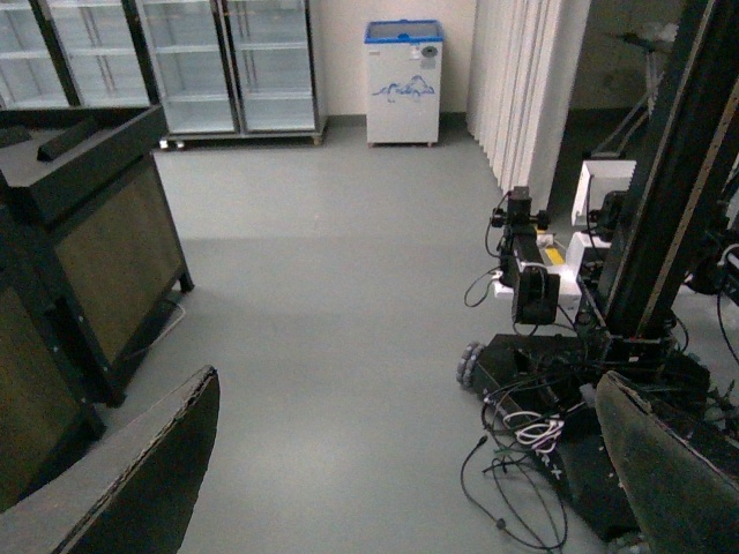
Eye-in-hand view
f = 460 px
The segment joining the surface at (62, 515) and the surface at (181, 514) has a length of 2.7 cm.
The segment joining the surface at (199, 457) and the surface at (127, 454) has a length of 2.0 cm.
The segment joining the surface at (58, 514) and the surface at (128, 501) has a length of 1.0 cm.
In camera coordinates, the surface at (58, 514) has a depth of 6.1 cm.
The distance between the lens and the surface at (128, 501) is 6.9 cm.
